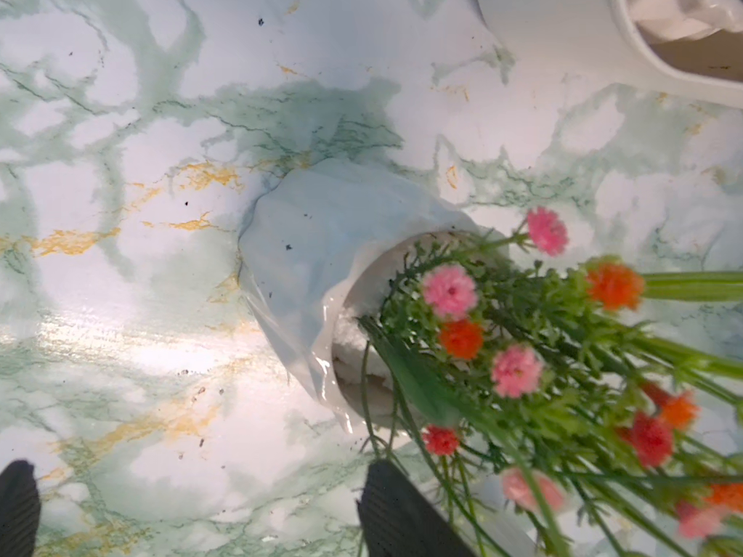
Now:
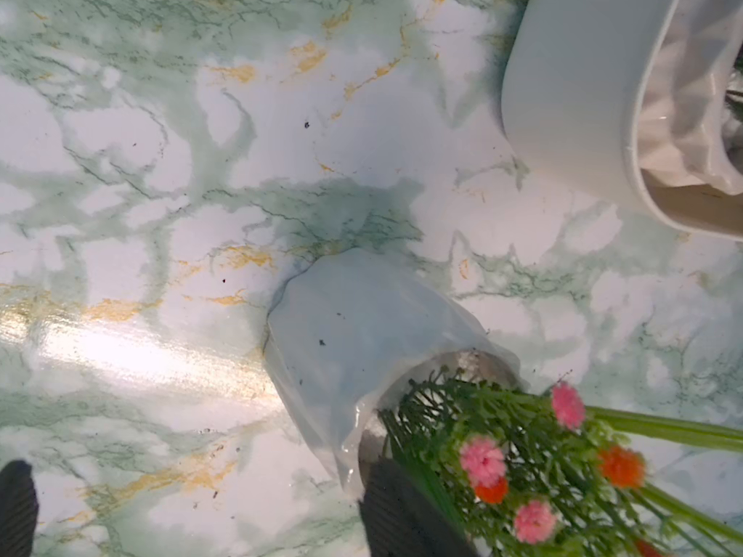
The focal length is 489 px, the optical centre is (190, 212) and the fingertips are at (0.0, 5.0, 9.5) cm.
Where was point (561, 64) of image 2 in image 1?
out of view
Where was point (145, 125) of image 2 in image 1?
[80, 31]
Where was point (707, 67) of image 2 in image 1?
out of view
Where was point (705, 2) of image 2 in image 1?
out of view
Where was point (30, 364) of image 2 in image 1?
out of view
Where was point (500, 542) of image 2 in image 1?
[487, 424]
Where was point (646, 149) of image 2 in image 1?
out of view
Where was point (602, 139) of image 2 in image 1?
out of view
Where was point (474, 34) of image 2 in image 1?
out of view
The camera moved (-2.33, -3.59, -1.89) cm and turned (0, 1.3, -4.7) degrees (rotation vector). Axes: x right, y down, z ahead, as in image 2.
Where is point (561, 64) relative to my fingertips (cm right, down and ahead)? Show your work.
Match in image 1: out of view, so can't triangulate
Depth: about 20.4 cm
Right of the camera: about 15.5 cm
Down from the camera: about -5.7 cm
Offset = (right, down, depth) - fingertips = (15.5, -5.7, 20.4) - (0.0, 5.0, 9.5) = (15.5, -10.7, 10.9) cm
Between the fingers? no
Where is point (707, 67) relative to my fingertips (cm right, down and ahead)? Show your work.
Match in image 1: out of view, so can't triangulate
Depth: about 16.8 cm
Right of the camera: about 17.9 cm
Down from the camera: about -4.6 cm
Offset = (right, down, depth) - fingertips = (17.9, -4.6, 16.8) - (0.0, 5.0, 9.5) = (17.9, -9.6, 7.3) cm
Between the fingers? no
